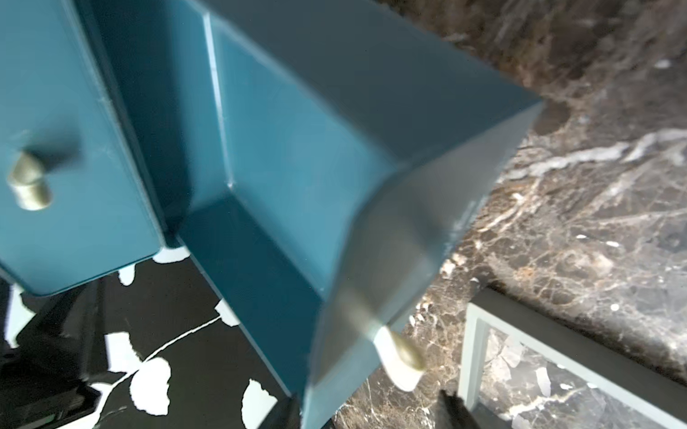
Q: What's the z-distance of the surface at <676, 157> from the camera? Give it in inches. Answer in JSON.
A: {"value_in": 4.1}
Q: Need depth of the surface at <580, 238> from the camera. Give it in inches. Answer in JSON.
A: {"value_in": 5.4}
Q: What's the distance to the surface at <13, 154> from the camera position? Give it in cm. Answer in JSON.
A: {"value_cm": 14.6}
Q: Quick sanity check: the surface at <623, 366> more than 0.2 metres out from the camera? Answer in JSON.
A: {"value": false}
